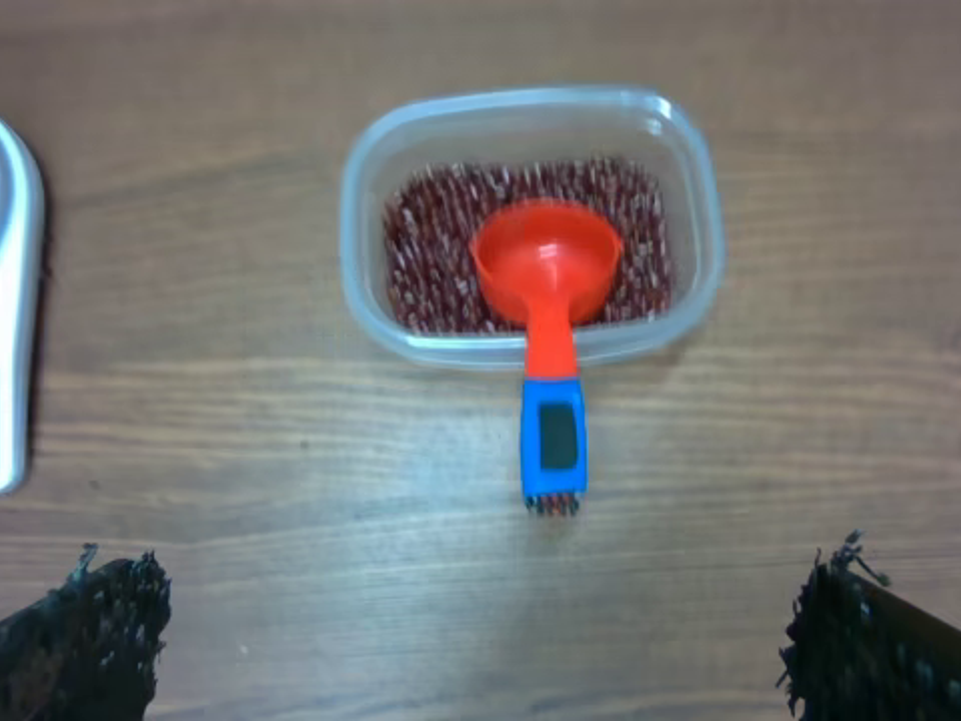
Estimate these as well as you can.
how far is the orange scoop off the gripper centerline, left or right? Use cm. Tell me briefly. About 2.8 centimetres to the right, I think.
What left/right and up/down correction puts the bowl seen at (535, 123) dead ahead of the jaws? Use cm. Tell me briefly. About 2.0 centimetres to the right and 4.6 centimetres up.
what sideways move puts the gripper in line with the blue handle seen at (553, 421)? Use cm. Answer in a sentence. It comes to 2.3 centimetres to the right.
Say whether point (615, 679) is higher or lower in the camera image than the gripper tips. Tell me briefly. In the camera image, point (615, 679) appears lower than the gripper tips.
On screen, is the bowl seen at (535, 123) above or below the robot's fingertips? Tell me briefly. The bowl seen at (535, 123) appears above the robot's fingertips in the camera image.
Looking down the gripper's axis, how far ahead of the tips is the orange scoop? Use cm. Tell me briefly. Around 24.1 centimetres forward.
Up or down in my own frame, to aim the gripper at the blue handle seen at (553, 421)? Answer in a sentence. To aim directly at the blue handle seen at (553, 421), the end effector must shift, in its own frame, down.
